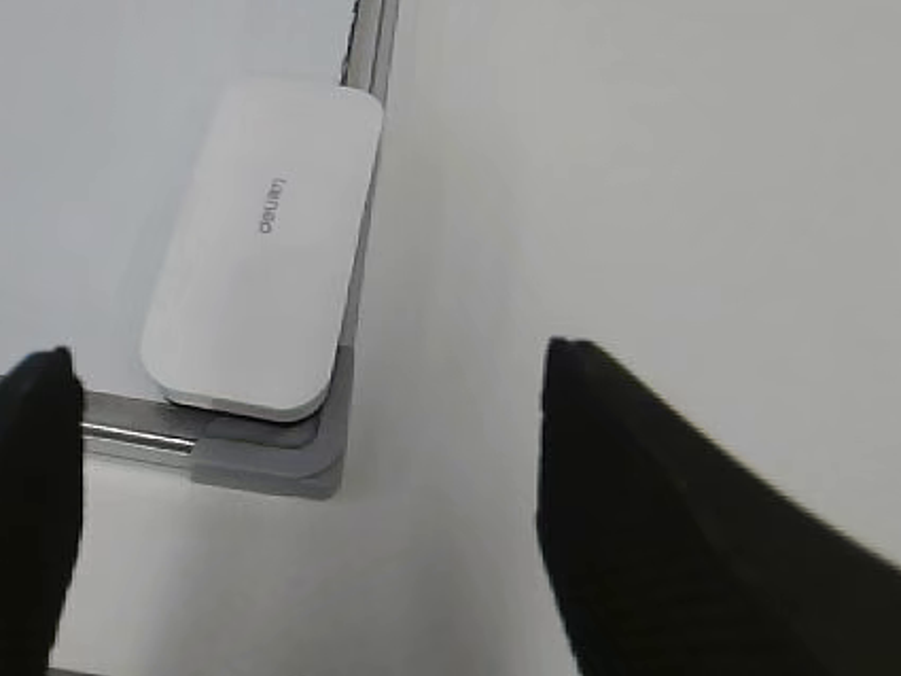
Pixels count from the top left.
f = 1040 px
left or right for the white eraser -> Pretty sure it's left.
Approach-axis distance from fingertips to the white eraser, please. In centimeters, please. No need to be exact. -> 21 centimetres in the pointing direction.
